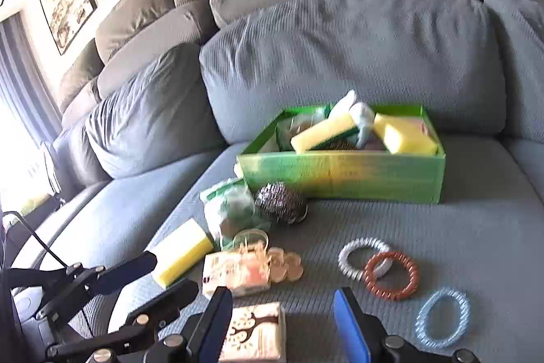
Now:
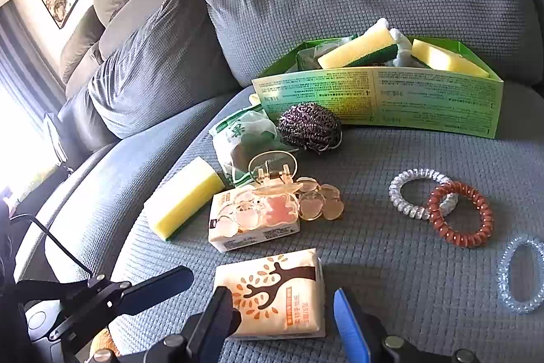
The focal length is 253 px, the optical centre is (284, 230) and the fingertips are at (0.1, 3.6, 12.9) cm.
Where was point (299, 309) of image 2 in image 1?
[267, 344]
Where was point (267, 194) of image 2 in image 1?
[246, 263]
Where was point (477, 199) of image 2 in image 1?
[407, 263]
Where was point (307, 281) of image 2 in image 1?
[273, 326]
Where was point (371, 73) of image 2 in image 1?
[332, 157]
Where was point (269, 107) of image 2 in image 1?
[250, 180]
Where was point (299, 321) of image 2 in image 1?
[266, 352]
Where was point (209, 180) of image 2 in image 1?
[201, 243]
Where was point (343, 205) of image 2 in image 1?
[302, 269]
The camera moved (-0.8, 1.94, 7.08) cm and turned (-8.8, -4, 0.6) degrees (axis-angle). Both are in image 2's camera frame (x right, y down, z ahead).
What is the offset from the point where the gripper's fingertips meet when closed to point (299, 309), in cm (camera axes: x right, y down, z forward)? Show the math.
Same point in image 1: (267, 344)
Lens distortion: too large to triangulate
Depth by eye ≈ 13.6 cm
Right of the camera ≈ 0.8 cm
Down from the camera ≈ 4.4 cm
Offset = (right, down, depth) − fingertips = (0.8, 4.4, 13.6) − (0.1, 3.6, 12.9) = (0.7, 0.8, 0.7) cm
Between the fingers? yes
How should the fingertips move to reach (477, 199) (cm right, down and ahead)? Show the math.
Same point in image 1: (407, 263)
Lens distortion: too large to triangulate
Depth by eye ≈ 14.6 cm
Right of the camera ≈ 14.2 cm
Down from the camera ≈ -2.2 cm
Offset = (right, down, depth) − fingertips = (14.2, -2.2, 14.6) − (0.1, 3.6, 12.9) = (14.1, -5.8, 1.7) cm
Between the fingers? no
